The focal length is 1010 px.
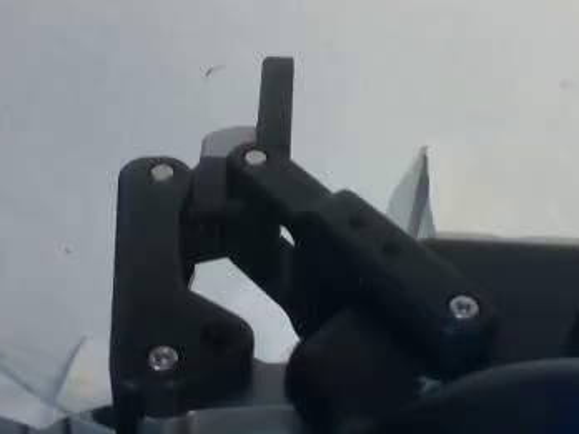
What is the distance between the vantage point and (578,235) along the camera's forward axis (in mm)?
756

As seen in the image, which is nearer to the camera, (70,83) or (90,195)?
(70,83)

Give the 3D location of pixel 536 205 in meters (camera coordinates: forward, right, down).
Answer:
(0.733, 0.181, -0.009)

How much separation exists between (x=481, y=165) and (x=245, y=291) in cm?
22.3

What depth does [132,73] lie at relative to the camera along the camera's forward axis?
666 millimetres

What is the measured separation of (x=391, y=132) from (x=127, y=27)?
0.19 m

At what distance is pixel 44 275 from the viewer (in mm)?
812

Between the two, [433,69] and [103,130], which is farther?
[103,130]

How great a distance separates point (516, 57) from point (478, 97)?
0.126 feet

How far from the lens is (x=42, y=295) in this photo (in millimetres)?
830

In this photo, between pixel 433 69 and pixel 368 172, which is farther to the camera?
pixel 368 172

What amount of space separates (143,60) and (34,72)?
7.3 cm

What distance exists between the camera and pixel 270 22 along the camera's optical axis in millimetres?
631

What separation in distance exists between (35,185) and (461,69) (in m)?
0.32

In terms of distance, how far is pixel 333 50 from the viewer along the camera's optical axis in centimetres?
64.4

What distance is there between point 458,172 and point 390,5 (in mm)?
148

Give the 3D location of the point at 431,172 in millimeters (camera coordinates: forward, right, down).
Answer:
(711, 101, -32)

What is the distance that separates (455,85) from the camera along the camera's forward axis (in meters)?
0.66

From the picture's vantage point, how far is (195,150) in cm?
71.0

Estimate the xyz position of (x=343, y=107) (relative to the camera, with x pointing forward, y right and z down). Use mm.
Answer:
(676, 36, -74)

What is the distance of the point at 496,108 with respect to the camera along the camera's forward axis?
67.1cm
